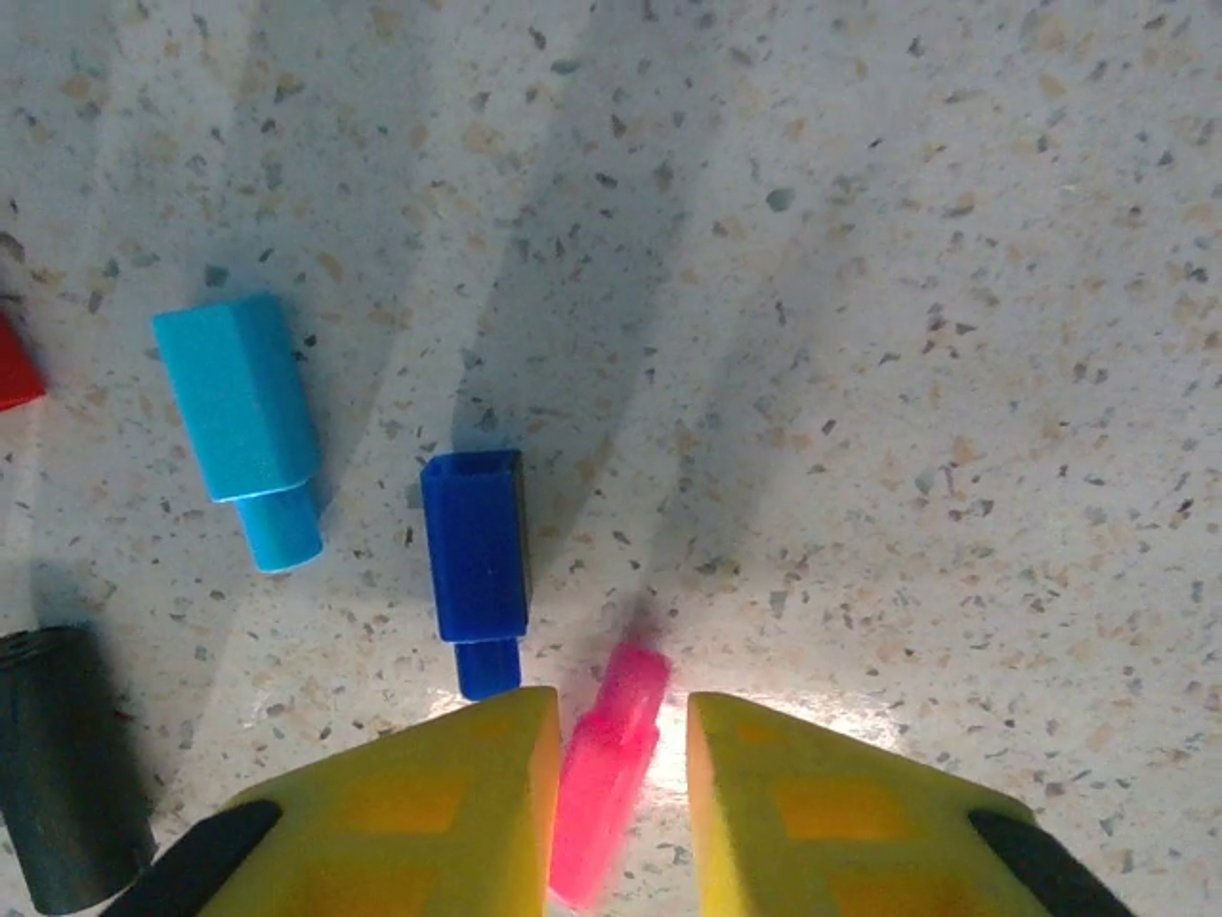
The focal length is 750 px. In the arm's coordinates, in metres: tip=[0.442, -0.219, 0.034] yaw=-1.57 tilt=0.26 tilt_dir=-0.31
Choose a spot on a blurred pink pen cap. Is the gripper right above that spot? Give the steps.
Blurred pink pen cap: at (611, 767)
Where the gripper would land: (612, 663)
Error right in the image ≈ -0.001 m
Error up in the image ≈ -0.013 m
Image right, in the arm's axes = (cos(yaw), sin(yaw)) = (cos(-1.57), sin(-1.57)) = (0.001, -1.000)
Image up, in the arm's axes = (-sin(yaw), cos(yaw)) = (1.000, 0.001)
Move = error right × image right + error up × image up = -0.001 × (0.001, -1.000) + (-0.013) × (1.000, 0.001) = (-0.013, 0.001) m
New position = tip + move = (0.442, -0.219) + (-0.013, 0.001) = (0.429, -0.218) m
Distance to move = √((-0.013)² + 0.001²) = 0.013 m
Lined up (within 0.02 m)? 0.013 < 0.02, so yes
